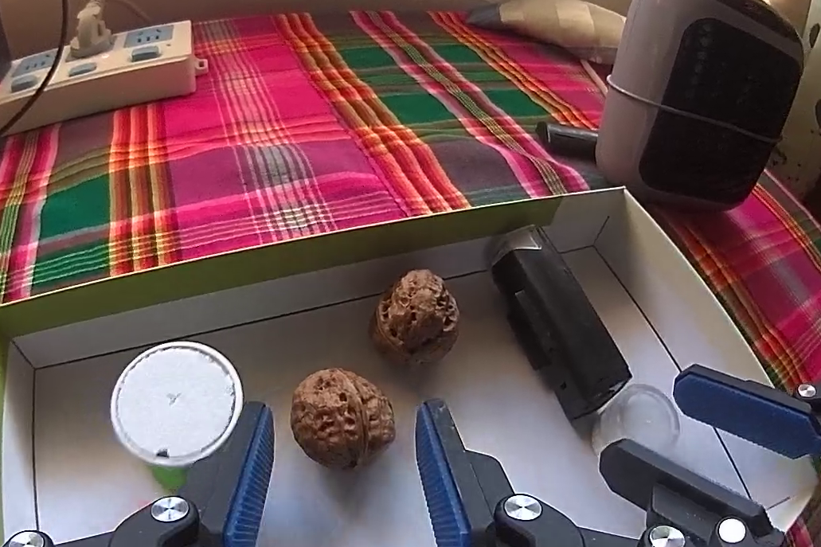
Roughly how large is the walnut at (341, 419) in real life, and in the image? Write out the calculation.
Physical size ≈ 2.8 cm
Edge pixels: (308, 376), (371, 458)
Size in pixels = √((371 − 308)² + (458 − 376)²) = 103 px
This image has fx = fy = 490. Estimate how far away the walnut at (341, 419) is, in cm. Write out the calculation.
Distance = focal length × physical size ÷ size in pixels = 490 × 2.8 ÷ 103 = 13.3 cm
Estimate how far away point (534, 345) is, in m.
0.15
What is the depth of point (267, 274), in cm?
15.0
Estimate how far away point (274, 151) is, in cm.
23.5
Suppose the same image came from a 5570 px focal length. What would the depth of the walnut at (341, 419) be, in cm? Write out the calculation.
Distance = focal length × physical size ÷ size in pixels = 5570 × 2.8 ÷ 103 = 151.4 cm
